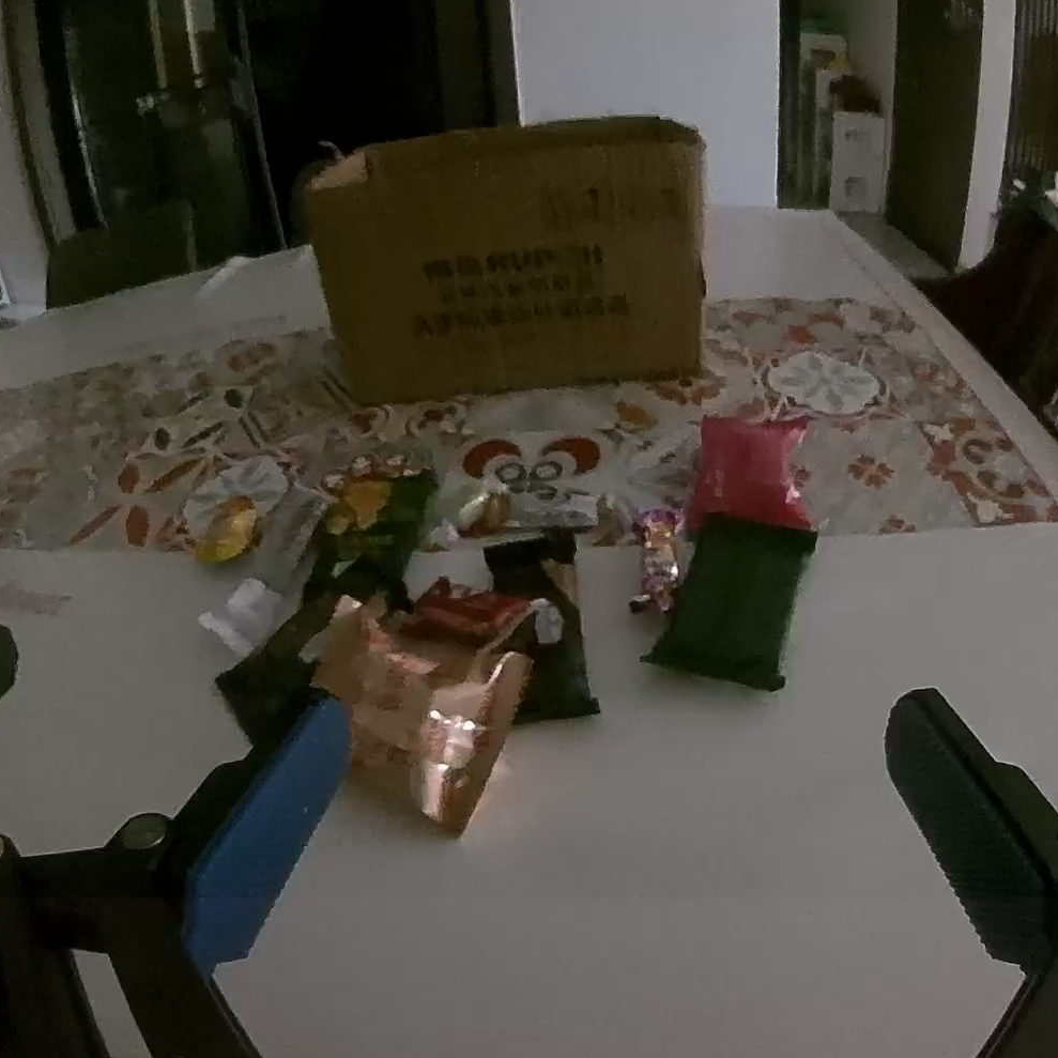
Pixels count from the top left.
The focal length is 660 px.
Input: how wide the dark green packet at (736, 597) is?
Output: 4.5 cm
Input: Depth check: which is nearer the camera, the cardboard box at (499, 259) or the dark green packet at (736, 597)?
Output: the dark green packet
